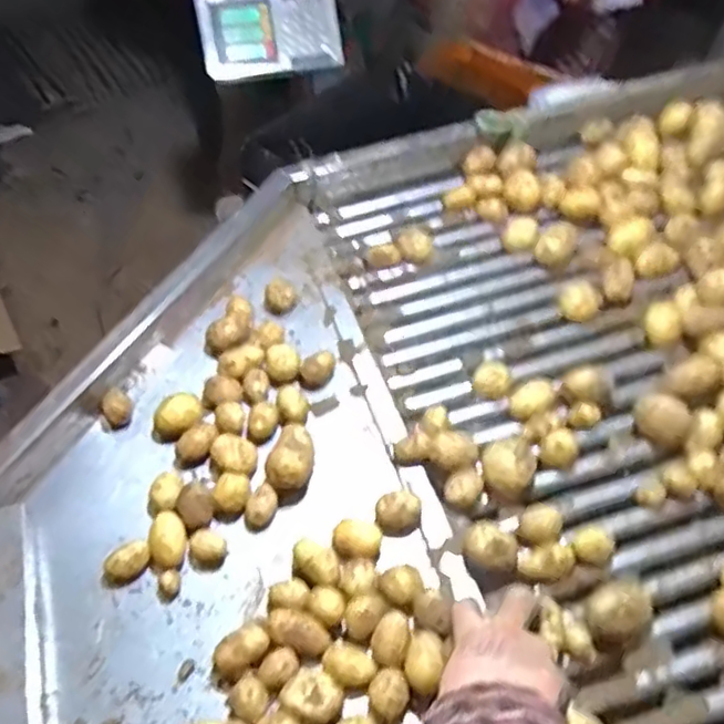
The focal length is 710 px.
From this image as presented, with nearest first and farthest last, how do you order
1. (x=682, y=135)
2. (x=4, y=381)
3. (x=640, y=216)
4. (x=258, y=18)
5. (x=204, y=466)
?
(x=204, y=466) → (x=640, y=216) → (x=682, y=135) → (x=258, y=18) → (x=4, y=381)

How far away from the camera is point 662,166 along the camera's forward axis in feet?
2.897

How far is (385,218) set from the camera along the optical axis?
907mm

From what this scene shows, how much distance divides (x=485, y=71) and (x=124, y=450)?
1.057 metres

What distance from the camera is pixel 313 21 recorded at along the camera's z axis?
1302mm

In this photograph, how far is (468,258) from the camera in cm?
85.2

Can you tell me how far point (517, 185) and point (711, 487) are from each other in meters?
0.420

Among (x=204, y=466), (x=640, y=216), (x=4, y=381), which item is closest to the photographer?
(x=204, y=466)

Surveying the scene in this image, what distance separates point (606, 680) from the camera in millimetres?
570

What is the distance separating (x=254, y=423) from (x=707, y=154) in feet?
2.144

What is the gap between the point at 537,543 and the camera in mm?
618

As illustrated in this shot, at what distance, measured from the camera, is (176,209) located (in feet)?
6.451

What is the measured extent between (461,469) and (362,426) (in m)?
0.116

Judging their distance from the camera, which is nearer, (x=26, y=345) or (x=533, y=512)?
(x=533, y=512)

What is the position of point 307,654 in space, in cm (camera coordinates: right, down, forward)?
(-4.4, 23.7, 57.5)

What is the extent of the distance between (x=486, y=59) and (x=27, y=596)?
1222 mm

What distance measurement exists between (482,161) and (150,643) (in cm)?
65.8

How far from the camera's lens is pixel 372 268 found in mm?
852

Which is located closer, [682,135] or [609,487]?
[609,487]

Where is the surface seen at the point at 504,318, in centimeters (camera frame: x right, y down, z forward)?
(15.7, -4.8, 79.6)

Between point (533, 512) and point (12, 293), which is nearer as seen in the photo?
point (533, 512)

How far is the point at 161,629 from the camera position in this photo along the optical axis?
60.7 centimetres

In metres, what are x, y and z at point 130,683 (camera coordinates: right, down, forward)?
(-0.191, 0.265, 0.582)
